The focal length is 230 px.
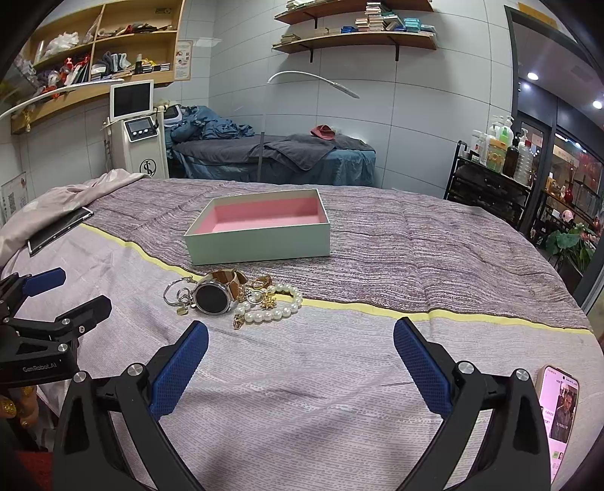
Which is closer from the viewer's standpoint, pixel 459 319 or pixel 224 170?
pixel 459 319

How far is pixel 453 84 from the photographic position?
81.9cm

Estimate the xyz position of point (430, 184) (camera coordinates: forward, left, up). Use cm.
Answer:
(121.0, -78.0, 42.9)

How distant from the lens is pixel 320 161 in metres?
0.948

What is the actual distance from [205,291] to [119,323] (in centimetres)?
12.0

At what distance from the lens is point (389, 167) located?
1.349 meters

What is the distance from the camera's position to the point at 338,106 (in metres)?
1.380

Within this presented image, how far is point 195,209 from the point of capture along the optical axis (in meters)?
0.466

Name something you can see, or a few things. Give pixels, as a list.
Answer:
- lit phone (559,412)

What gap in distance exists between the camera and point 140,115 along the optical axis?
1.116m

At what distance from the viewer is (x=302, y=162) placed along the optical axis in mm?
949

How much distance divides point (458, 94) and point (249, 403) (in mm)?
1519

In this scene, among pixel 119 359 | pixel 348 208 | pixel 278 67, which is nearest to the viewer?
pixel 119 359

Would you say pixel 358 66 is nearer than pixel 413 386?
No

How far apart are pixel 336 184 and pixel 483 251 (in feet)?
2.542

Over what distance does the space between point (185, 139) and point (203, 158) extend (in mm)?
535

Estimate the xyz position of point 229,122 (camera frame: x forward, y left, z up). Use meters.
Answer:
(1.688, 0.622, 1.128)

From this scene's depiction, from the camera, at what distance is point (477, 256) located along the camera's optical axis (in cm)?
31.1
